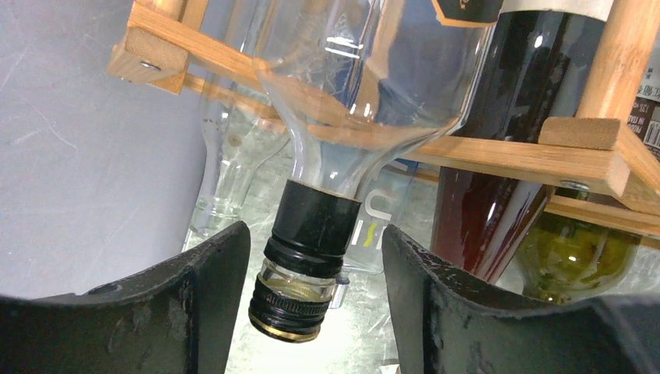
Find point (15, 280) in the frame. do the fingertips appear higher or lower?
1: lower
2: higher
2

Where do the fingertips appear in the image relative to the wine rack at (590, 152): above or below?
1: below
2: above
1

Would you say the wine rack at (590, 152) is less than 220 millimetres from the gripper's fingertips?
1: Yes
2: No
1

